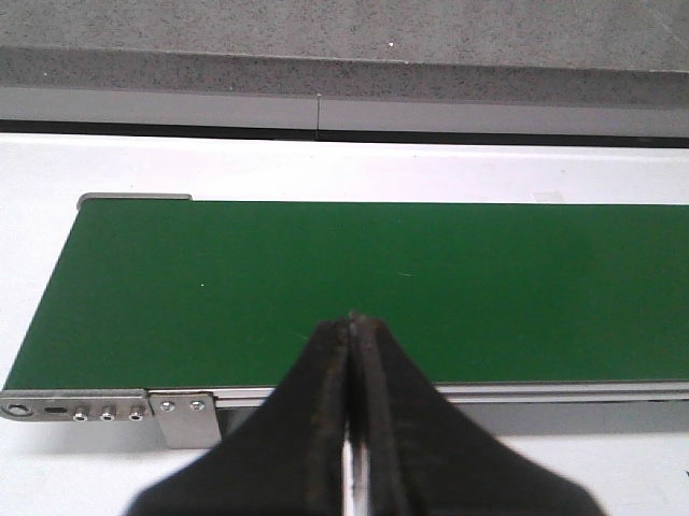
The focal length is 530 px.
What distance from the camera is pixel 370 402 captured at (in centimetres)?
8.3

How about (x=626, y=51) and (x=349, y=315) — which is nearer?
(x=349, y=315)

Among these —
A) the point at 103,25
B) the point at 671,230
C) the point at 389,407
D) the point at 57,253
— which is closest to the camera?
the point at 389,407

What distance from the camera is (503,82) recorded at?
1.673 ft

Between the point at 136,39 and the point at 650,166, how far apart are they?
531 mm

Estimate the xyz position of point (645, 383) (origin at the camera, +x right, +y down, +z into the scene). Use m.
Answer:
(0.173, 0.086, 0.307)

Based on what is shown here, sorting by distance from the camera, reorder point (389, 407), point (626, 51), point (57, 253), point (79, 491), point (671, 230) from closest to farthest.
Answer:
point (389, 407)
point (79, 491)
point (671, 230)
point (57, 253)
point (626, 51)

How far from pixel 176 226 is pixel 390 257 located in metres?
0.151

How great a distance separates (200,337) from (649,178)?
1.568ft

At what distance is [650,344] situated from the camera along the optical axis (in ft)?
1.060

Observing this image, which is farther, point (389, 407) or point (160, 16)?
point (160, 16)

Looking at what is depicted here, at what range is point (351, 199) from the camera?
499mm

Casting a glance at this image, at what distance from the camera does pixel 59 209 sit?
46.5 cm

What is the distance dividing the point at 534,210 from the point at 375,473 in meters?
0.361

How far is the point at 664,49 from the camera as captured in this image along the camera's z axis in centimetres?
54.3

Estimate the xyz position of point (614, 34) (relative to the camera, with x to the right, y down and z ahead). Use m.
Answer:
(0.283, -0.210, 0.561)

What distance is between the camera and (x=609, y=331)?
32.8 cm

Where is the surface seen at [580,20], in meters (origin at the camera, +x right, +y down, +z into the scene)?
(0.256, -0.232, 0.579)

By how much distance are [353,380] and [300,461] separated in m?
0.042

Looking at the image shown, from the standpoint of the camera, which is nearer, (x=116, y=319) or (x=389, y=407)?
(x=389, y=407)

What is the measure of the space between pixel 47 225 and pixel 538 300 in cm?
39.6

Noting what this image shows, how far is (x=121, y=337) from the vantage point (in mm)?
306

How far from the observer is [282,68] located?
19.26 inches
